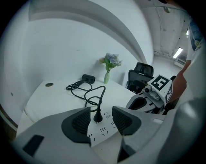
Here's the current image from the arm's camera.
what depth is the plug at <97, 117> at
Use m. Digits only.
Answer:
0.122
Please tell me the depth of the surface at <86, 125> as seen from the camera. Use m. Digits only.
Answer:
0.076
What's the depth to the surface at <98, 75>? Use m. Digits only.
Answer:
0.610
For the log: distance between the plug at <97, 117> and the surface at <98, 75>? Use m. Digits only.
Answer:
0.523
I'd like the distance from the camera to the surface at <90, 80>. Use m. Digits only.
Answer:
0.443
